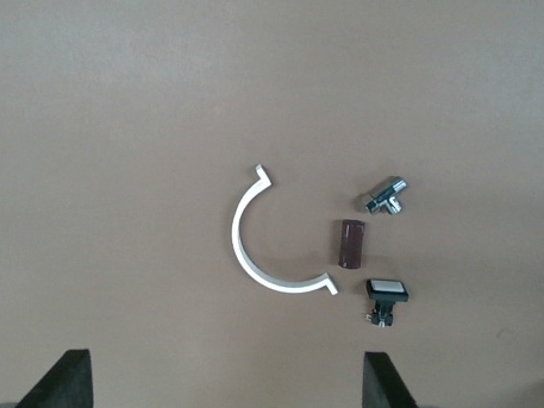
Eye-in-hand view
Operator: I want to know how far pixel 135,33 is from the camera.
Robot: The estimated depth of pixel 135,33 from the camera is 0.580 meters.
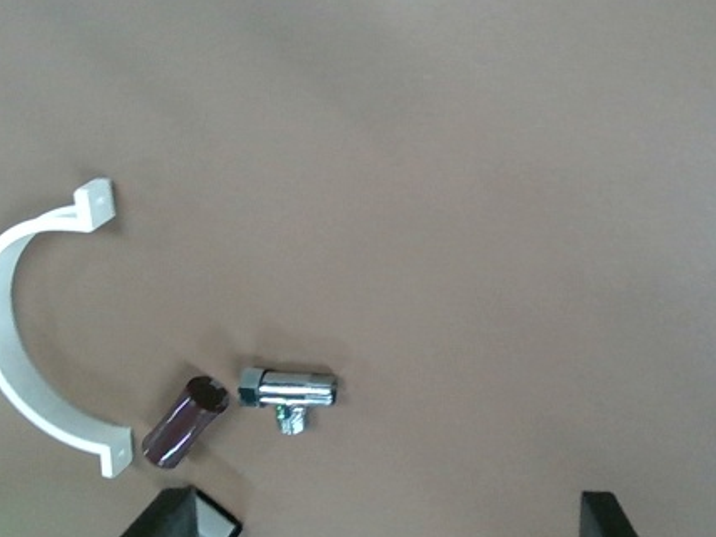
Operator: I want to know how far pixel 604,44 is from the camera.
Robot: The estimated depth of pixel 604,44 from the camera is 0.312 meters.
